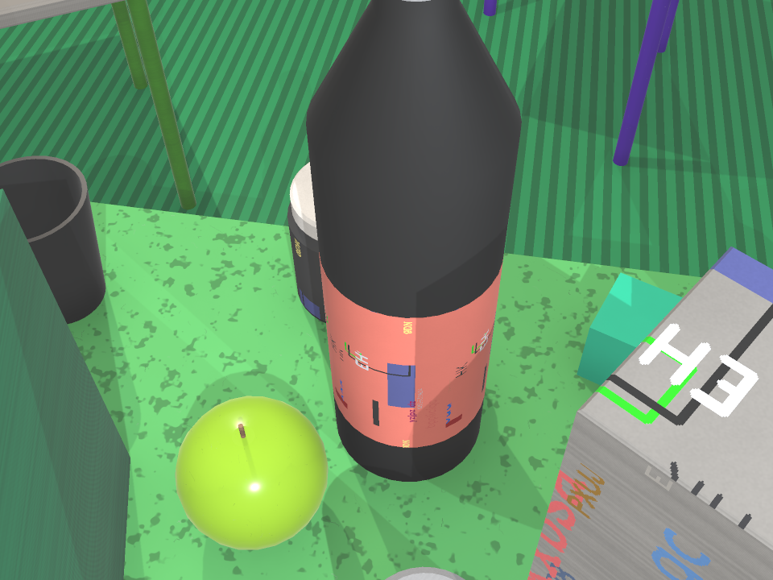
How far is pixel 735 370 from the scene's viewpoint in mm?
181

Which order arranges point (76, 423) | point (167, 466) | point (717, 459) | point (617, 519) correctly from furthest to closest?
point (167, 466) > point (76, 423) > point (617, 519) > point (717, 459)

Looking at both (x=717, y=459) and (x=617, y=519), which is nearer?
(x=717, y=459)

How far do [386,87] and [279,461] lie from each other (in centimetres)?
20.9

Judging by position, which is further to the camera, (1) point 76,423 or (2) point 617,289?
(2) point 617,289

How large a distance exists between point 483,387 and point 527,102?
1.391 m

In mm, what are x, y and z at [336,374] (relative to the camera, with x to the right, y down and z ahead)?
(-26, 45, 470)

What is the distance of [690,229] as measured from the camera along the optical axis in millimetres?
1559

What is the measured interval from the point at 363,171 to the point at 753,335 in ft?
0.591

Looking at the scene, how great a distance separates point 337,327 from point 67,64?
1.672 m

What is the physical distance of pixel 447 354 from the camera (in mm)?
421

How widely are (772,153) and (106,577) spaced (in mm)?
1568

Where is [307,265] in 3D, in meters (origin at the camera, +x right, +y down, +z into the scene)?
(-0.048, -0.015, 0.544)

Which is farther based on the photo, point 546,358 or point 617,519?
point 546,358

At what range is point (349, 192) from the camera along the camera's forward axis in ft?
1.134

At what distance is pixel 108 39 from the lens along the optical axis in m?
1.939

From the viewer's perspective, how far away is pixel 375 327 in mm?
404

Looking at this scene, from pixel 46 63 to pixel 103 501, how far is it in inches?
65.11

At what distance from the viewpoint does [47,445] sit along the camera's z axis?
0.375 metres

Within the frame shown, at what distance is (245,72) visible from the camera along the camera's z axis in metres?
1.859

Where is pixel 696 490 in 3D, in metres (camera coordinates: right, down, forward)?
(0.058, 0.037, 0.164)

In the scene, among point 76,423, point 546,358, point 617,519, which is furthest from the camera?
point 546,358

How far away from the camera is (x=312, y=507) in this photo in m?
0.461
